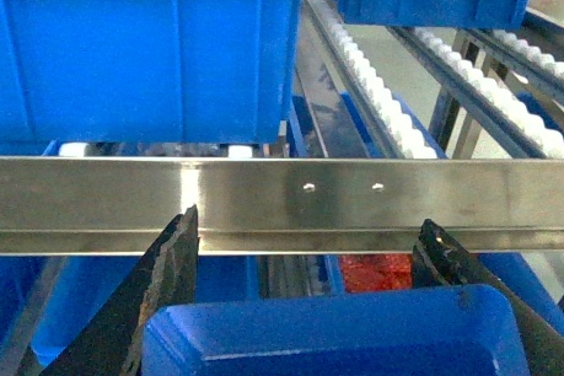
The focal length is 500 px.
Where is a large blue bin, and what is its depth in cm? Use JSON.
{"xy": [441, 348], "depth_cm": 5.9}
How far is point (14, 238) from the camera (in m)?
0.406
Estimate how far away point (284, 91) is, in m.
0.438
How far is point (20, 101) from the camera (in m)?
0.416
